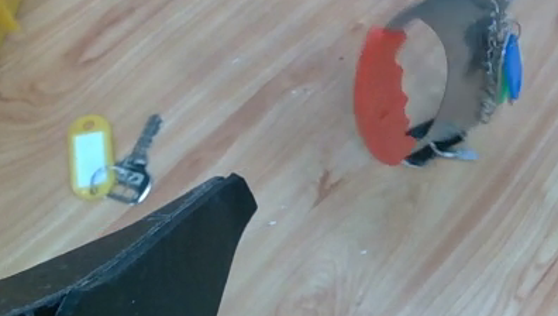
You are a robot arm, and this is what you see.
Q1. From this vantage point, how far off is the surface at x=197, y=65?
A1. 38.4 centimetres.

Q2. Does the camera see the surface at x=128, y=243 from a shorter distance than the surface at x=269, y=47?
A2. Yep.

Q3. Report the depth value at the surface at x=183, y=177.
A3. 36.2 centimetres.

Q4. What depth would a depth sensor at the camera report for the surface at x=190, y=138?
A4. 36.9 centimetres.

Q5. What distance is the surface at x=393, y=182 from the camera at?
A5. 36.4 centimetres.

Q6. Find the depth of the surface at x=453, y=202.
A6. 36.1 centimetres.

